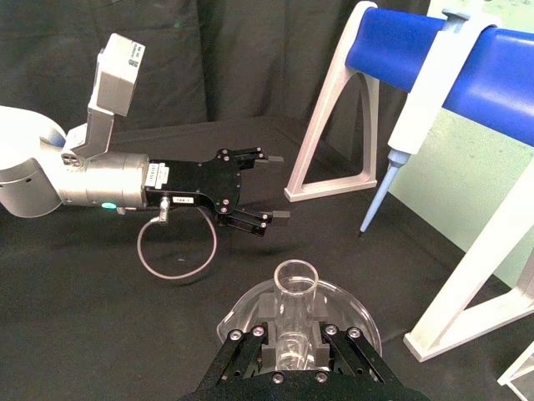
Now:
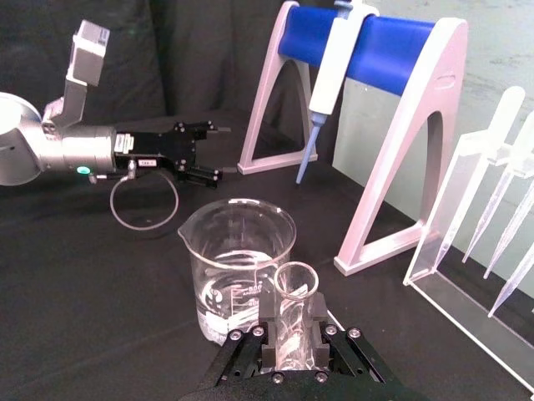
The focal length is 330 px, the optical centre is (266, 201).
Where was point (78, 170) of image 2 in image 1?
[103, 205]
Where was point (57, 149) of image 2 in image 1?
[80, 182]
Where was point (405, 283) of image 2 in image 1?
[500, 382]
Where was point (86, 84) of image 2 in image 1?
[112, 114]
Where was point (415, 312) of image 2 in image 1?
out of view
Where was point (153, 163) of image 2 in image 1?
[190, 200]
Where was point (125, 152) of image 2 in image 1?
[158, 187]
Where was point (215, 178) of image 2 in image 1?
[263, 224]
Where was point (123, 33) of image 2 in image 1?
[167, 31]
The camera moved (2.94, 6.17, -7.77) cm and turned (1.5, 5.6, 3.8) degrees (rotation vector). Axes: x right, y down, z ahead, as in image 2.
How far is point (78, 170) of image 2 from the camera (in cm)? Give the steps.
Same point in image 1: (103, 205)
Lens distortion: small
Without the rotation = (103, 205) rotated by (-1.5, -5.6, -3.8) degrees = (61, 227)
Shift in y = 227 - 170 = 57 px
Pixels from centre = 227 - 201 = 26 px
Depth = (focal length * move down - pixels from centre * move ahead) / shift = (330 * 6.17 - 26 * (-7.77)) / 57 = (2036.1 - (-202.02)) / 57 = 2238.12 / 57 = 39.3 cm
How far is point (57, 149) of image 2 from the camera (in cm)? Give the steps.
Same point in image 1: (80, 182)
Lens distortion: small
Without the rotation = (80, 182) rotated by (-1.5, -5.6, -3.8) degrees = (34, 204)
Shift in y = 204 - 149 = 55 px
Pixels from centre = 204 - 201 = 3 px
Depth = (focal length * move down - pixels from centre * move ahead) / shift = (330 * 6.17 - 3 * (-7.77)) / 55 = (2036.1 - (-23.31)) / 55 = 2059.41 / 55 = 37.4 cm
